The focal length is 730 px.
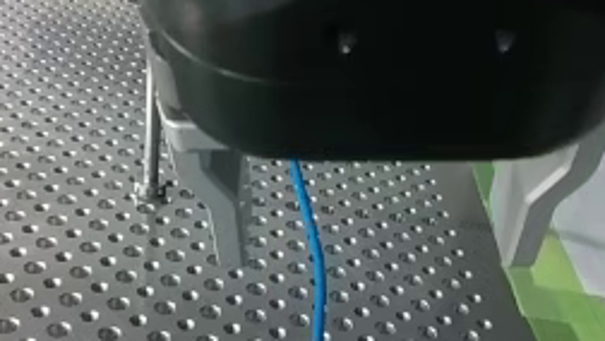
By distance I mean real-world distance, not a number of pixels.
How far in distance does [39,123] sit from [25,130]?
1.3cm

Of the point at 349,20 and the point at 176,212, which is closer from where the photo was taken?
the point at 349,20

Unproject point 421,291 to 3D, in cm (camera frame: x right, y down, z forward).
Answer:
(5.9, 6.0, 35.9)

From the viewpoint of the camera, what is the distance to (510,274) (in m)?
0.384

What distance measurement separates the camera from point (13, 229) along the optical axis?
0.354 m

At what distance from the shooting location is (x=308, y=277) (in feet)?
1.165

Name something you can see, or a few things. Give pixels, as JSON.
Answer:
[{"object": "blue cable", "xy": [318, 274]}]

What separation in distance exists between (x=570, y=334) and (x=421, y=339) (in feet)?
0.257

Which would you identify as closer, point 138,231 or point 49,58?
point 138,231

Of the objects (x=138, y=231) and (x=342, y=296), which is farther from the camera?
(x=138, y=231)

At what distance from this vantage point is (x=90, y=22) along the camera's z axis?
0.629 m

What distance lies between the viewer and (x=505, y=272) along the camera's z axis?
385 mm

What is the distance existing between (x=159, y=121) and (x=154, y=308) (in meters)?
0.108

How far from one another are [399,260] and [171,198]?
129mm

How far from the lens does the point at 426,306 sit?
1.154 ft

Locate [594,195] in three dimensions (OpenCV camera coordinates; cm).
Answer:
(20.2, 1.7, 50.1)

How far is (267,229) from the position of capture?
1.271 ft

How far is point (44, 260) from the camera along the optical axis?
0.337m
